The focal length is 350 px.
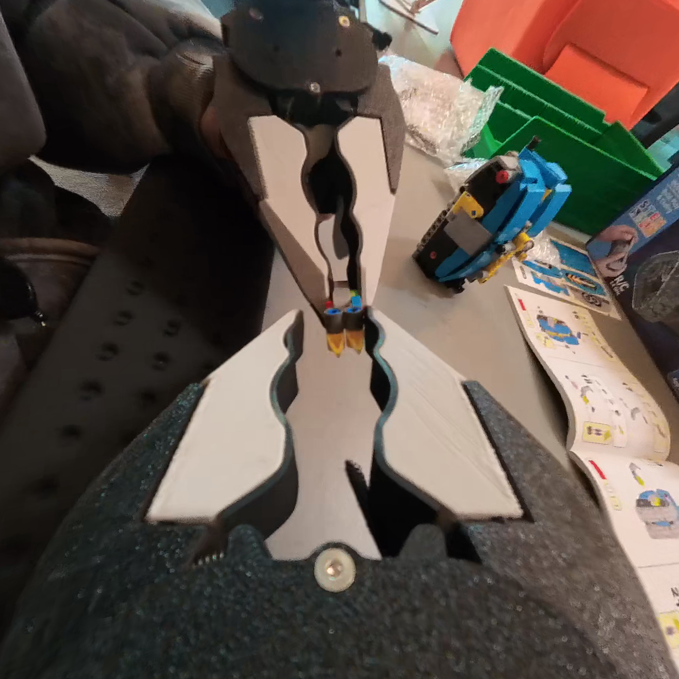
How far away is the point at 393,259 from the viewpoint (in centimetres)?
33.4

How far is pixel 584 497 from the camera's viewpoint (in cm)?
6.5

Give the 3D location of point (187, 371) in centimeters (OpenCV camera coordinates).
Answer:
(-7.9, 1.7, 18.1)

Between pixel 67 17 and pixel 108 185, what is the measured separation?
41.02 inches

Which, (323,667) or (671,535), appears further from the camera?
(671,535)

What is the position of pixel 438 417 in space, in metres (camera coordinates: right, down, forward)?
(0.024, 0.019, 0.082)

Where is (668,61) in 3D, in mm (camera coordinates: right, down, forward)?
(513, -432, 554)

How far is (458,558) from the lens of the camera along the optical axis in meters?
0.063

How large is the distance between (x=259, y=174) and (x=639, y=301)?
50.8 centimetres

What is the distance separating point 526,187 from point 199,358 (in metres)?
0.244

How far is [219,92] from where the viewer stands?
0.532 feet

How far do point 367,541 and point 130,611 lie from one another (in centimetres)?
16.7

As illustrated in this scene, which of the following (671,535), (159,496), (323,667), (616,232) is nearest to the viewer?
(323,667)

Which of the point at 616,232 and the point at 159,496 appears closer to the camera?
the point at 159,496

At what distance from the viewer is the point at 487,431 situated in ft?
0.258

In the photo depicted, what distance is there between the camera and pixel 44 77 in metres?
0.231

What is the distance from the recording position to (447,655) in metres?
0.042

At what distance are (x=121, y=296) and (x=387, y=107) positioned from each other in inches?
6.74

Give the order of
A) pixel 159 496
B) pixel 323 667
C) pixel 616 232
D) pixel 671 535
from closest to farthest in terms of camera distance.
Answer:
1. pixel 323 667
2. pixel 159 496
3. pixel 671 535
4. pixel 616 232

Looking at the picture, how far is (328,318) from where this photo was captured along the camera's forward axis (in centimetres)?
14.1

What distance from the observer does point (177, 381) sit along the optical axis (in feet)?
0.577

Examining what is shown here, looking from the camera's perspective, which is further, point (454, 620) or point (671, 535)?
point (671, 535)

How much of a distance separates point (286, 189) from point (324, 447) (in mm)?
143
